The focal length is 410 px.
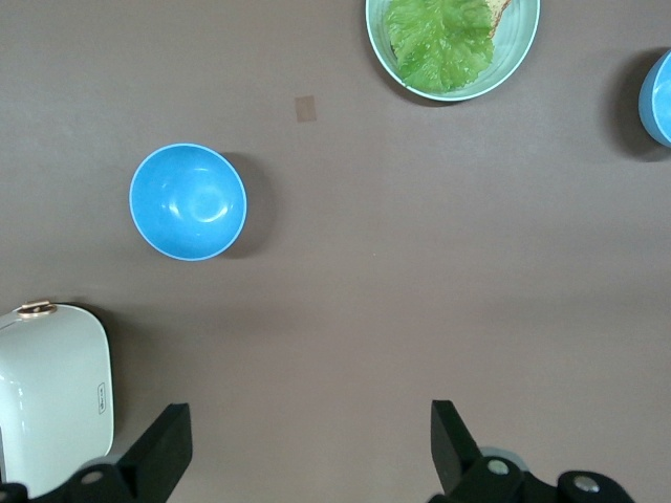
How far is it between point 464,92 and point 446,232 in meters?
0.169

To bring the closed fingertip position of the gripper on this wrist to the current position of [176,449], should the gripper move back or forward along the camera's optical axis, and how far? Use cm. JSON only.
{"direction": "back", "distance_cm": 2.8}

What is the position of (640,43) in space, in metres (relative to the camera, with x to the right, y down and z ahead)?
(0.361, -0.255, 0.484)

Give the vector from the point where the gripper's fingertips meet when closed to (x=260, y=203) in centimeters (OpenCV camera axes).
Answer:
(-9.0, -12.9, 35.7)

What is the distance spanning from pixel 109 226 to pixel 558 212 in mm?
583

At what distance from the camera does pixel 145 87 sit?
493mm

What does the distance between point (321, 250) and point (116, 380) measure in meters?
0.345

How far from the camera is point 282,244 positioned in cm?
53.1

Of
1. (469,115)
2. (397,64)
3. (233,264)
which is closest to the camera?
(397,64)

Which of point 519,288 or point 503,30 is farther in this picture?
point 519,288

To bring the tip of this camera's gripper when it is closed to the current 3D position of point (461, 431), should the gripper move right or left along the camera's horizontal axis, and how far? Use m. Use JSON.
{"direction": "right", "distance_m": 0.048}

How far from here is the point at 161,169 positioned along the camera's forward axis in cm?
48.2

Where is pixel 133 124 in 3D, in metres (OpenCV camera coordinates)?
(-0.255, -0.164, 0.501)

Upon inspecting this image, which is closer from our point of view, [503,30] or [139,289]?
[503,30]

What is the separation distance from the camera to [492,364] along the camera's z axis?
22.15 inches

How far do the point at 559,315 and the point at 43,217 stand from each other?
697 mm

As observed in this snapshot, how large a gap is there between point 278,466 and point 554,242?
50.0cm

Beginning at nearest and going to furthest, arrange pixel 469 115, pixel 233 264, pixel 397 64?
1. pixel 397 64
2. pixel 469 115
3. pixel 233 264

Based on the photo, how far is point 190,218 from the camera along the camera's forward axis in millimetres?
519

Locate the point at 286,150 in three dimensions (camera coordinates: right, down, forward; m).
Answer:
(-0.065, -0.132, 0.508)

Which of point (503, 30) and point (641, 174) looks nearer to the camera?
point (503, 30)

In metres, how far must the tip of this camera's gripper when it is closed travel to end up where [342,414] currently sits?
0.445

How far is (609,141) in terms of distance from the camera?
50.5 cm

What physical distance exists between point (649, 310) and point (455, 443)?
0.580 m

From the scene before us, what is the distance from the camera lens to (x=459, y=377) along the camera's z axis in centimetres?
56.7

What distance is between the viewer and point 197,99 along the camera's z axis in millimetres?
496

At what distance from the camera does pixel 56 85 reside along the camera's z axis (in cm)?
49.2
